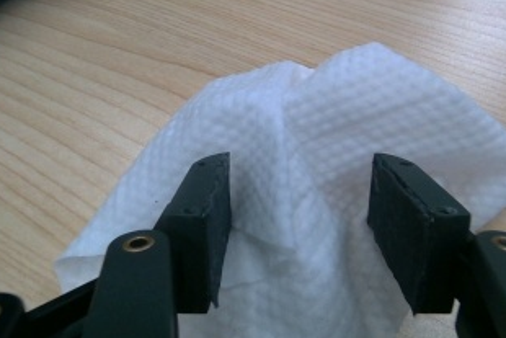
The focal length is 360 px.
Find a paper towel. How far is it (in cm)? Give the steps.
Location: (319, 162)
Endpoints: (173, 118), (409, 312)
Size in the image = sqrt((409 - 173)^2 + (312 - 118)^2) = 306 px
Real size ≈ 8.5 cm
Distance from the camera = focal length * real size / size in the image = 360 * 8.5 / 306 = 10.0 cm
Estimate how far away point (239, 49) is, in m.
0.147
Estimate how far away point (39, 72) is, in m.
0.142
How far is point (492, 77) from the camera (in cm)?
13.9
